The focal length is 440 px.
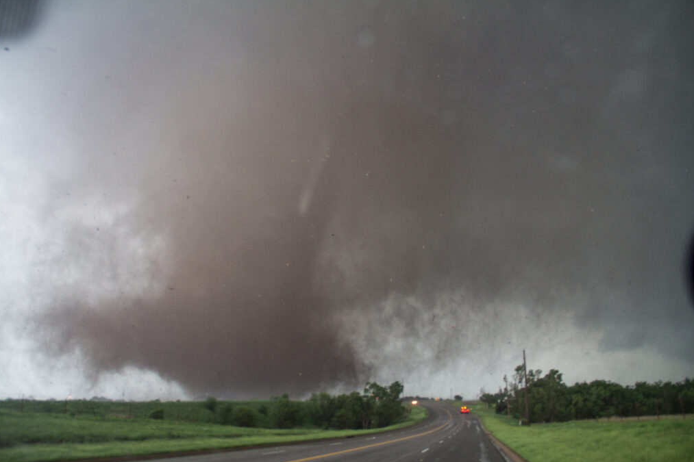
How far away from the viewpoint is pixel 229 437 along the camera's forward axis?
3727 centimetres

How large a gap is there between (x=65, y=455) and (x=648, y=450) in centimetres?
2181

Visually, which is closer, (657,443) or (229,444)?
(657,443)

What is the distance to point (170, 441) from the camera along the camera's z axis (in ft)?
96.8

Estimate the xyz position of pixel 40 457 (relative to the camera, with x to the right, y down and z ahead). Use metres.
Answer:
(-12.51, 9.30, 18.10)

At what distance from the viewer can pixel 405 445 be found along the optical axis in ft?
96.4

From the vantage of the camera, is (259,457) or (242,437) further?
(242,437)

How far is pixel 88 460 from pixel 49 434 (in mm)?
13516

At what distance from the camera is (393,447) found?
89.9 feet

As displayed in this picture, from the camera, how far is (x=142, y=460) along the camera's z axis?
1864 cm

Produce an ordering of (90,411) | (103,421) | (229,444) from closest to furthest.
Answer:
(229,444) → (103,421) → (90,411)

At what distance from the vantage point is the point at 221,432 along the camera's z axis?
4155 centimetres

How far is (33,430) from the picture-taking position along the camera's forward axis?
27.8 metres

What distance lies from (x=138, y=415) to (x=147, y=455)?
6687cm

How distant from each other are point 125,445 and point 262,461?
38.4 ft

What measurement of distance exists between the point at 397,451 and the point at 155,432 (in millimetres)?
20014

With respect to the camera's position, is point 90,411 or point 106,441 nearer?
point 106,441

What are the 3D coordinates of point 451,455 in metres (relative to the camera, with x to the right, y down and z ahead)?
(5.30, 11.48, 22.61)

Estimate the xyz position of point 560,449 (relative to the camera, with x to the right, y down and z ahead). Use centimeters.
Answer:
(916, 941, 1906)

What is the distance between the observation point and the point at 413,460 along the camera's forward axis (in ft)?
64.9

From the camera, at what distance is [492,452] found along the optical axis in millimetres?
25672

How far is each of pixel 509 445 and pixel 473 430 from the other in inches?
1161

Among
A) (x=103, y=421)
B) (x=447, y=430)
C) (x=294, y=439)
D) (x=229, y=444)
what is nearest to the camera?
(x=229, y=444)
